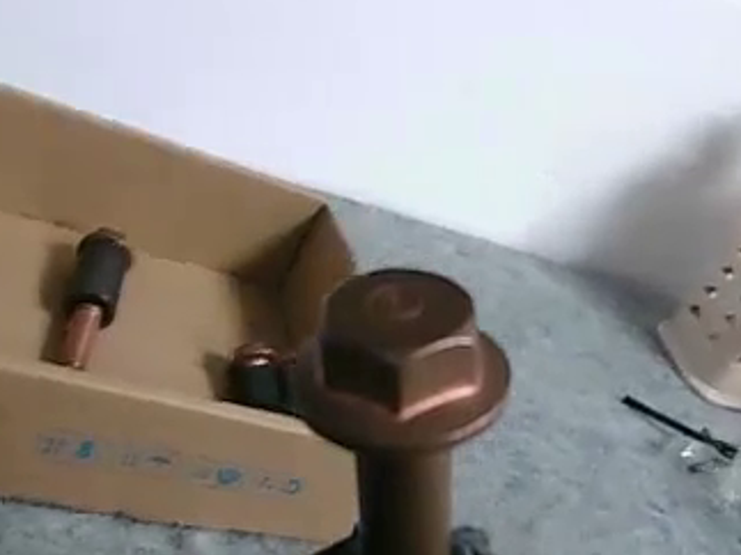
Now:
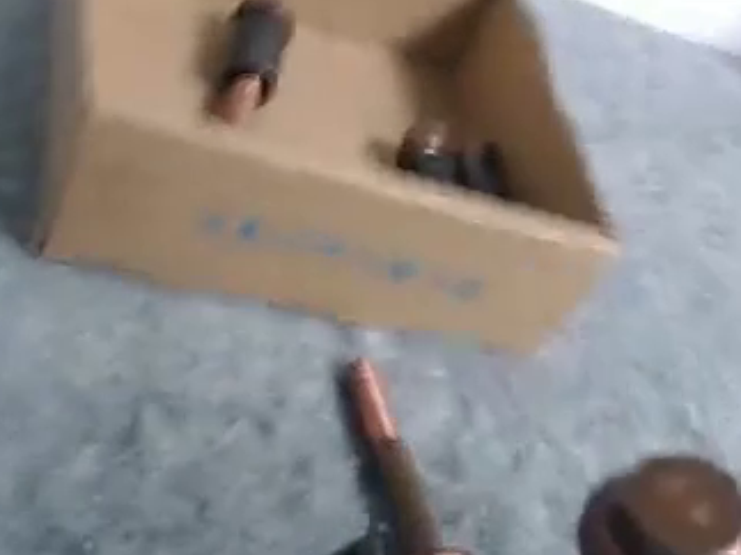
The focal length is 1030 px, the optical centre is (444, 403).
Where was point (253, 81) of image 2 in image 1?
[92, 311]
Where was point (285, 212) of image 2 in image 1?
[120, 433]
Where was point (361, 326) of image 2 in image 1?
[191, 528]
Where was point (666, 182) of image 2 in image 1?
hidden
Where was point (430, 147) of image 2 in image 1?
[258, 358]
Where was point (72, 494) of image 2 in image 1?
out of view
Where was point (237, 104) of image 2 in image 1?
[77, 333]
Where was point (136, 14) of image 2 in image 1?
out of view
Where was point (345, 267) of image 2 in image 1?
[176, 477]
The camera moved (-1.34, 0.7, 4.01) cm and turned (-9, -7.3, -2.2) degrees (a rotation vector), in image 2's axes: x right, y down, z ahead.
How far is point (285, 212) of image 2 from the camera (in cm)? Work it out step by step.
In image 1: (120, 433)
Lens distortion: small
Corrected for the turn = (120, 433) rotated by (9, 7.3, 2.2) degrees = (260, 262)
Parallax in y = 262 - 212 = 50 px
Pixels from centre = 262 - 403 = -141 px
Depth = (focal length * move down - pixels from centre * move ahead) / parallax = (1030 * 0.7 - (-141) * 4.01) / 50 = (721 - (-565.41)) / 50 = 1286.41 / 50 = 25.7 cm
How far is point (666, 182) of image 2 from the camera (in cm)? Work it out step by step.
In image 1: hidden, so can't triangulate
Estimated depth ≈ 44.4 cm
